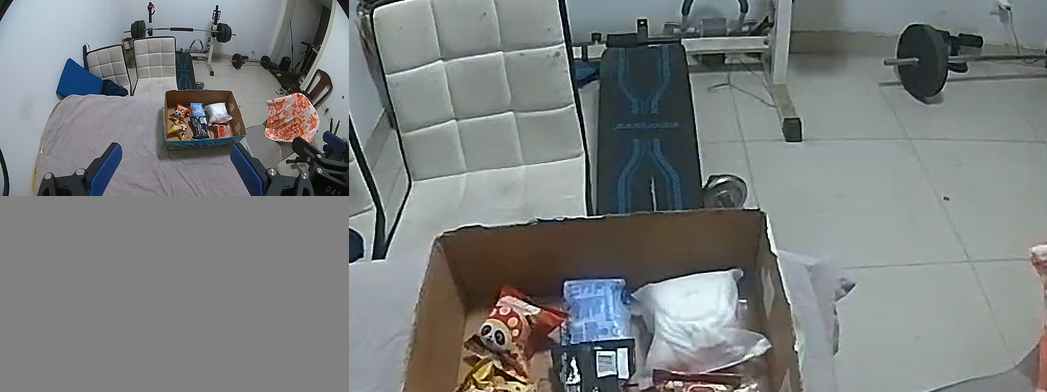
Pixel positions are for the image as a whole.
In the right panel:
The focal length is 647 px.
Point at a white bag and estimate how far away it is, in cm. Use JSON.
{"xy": [699, 320], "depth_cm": 62.1}
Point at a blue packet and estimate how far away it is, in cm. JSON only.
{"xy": [594, 306], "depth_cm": 66.1}
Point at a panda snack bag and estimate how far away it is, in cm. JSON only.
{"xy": [513, 328], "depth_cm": 63.2}
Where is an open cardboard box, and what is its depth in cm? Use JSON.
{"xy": [432, 336], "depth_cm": 60.6}
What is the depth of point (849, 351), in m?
1.548
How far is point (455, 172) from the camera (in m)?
1.369
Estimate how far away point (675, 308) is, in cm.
63.1
